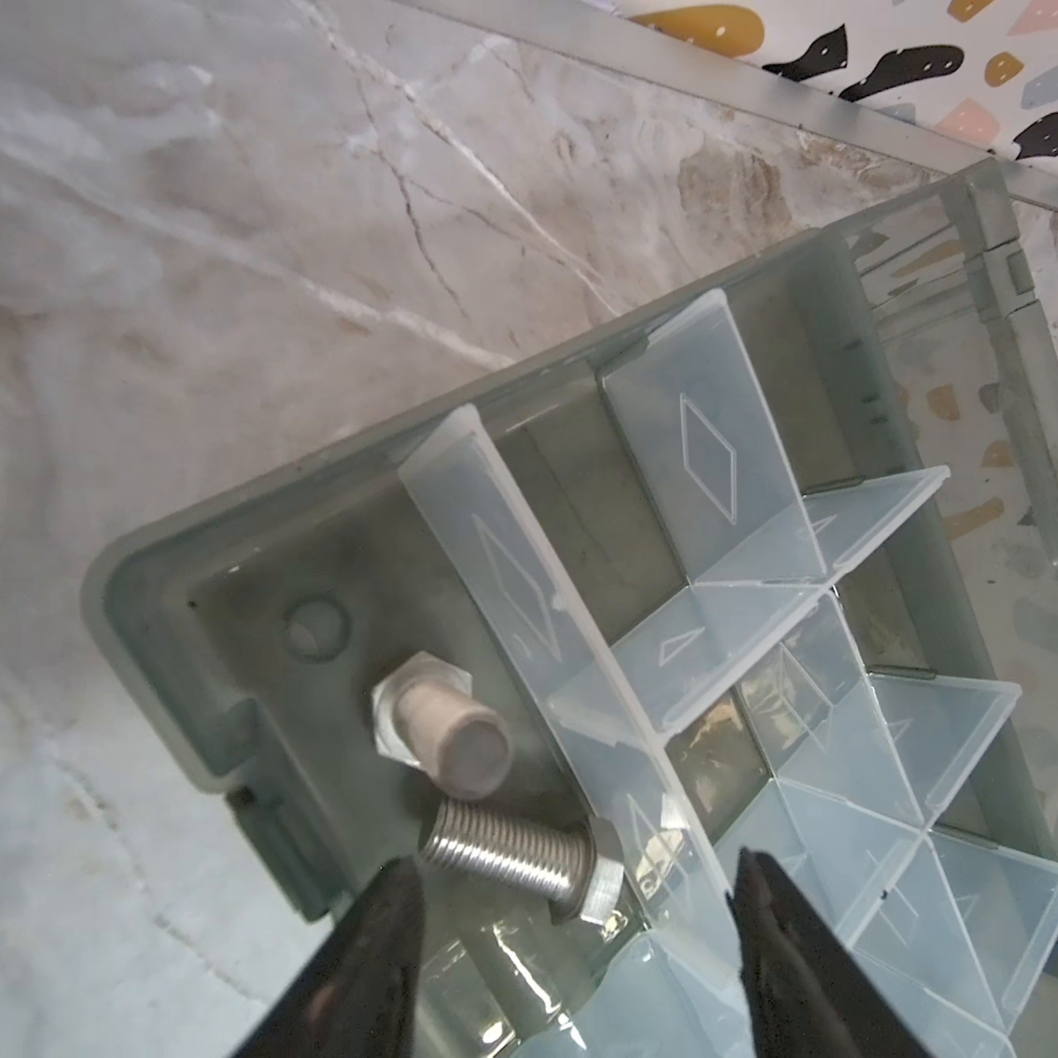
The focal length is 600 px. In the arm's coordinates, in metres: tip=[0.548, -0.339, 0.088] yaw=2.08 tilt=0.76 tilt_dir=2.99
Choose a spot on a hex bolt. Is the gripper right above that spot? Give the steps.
Hex bolt: pixel (556, 865)
Where the gripper would land: (461, 807)
Offset right in the image: about 0.022 m
Offset up in the image: about -0.014 m
Image right, in the arm's axes = (cos(yaw), sin(yaw)) = (cos(2.08), sin(2.08)) = (-0.487, 0.873)
Image up, in the arm's axes = (-sin(yaw), cos(yaw)) = (-0.873, -0.487)
Move = offset right * image right + offset up * image up = 0.022 * (-0.487, 0.873) + (-0.014) * (-0.873, -0.487) = (0.002, 0.026) m
Goal = tip + move = (0.548, -0.339) + (0.002, 0.026) = (0.550, -0.313) m
Distance to move = sqrt(0.002^2 + 0.026^2) = 0.026 m
Lined up (within 0.02 m)? 0.026 >= 0.02, so no
